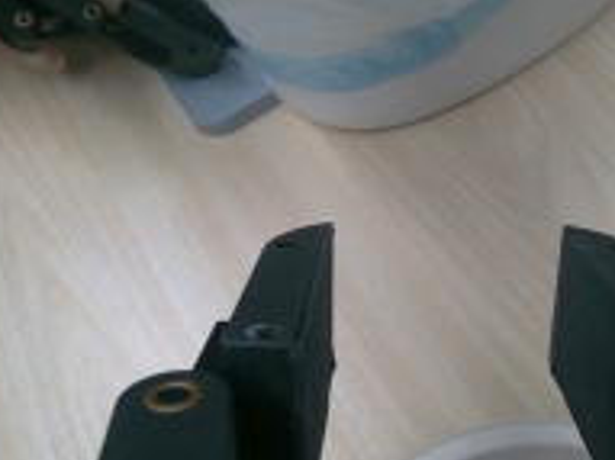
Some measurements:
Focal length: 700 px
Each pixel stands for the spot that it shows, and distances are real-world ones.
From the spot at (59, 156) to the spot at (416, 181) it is 0.15 m.
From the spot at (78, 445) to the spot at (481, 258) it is 0.15 m.
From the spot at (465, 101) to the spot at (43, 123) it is 0.18 m.
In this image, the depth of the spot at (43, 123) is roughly 0.30 m.
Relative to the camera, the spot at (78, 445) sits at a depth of 0.24 m.
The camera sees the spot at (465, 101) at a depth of 0.27 m.
